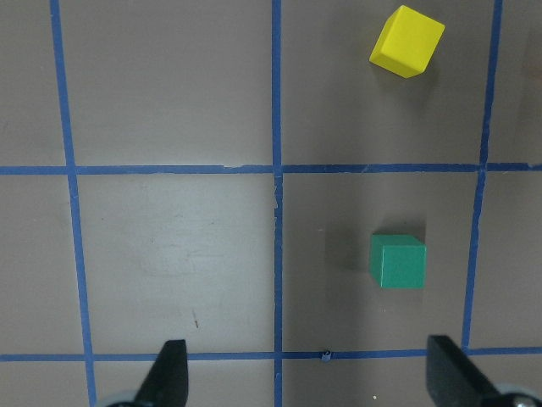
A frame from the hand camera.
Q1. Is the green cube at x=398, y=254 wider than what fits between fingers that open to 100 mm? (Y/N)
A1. N.

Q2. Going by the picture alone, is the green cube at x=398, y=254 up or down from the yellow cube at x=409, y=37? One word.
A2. Down.

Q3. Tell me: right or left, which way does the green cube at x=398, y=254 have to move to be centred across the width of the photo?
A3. Left.

